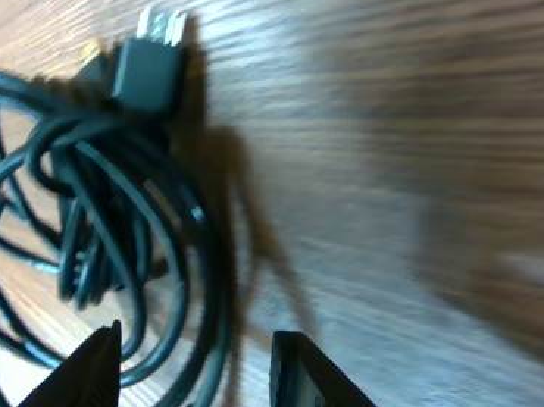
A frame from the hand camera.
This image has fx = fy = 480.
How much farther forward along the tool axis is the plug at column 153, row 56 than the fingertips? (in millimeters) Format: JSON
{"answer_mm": 82}
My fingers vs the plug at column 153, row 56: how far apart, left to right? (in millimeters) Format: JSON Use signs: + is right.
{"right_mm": -16}
